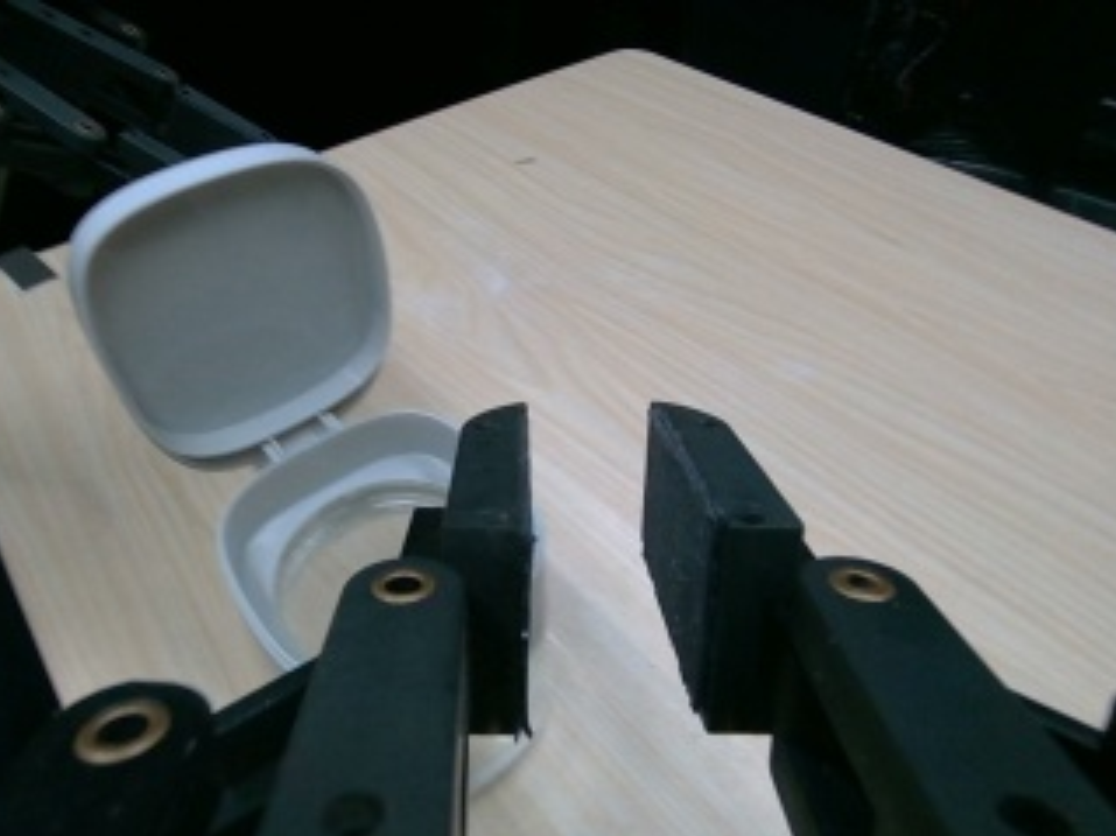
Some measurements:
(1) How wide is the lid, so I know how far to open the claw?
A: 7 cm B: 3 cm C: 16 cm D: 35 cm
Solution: A: 7 cm
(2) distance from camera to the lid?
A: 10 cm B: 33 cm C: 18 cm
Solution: C: 18 cm
